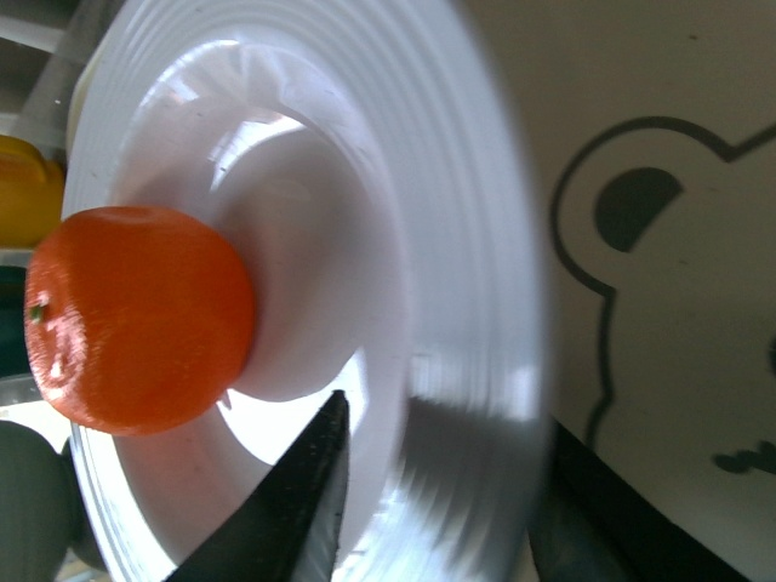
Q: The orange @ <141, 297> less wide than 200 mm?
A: Yes
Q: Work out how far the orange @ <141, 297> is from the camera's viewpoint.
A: Approximately 130 mm
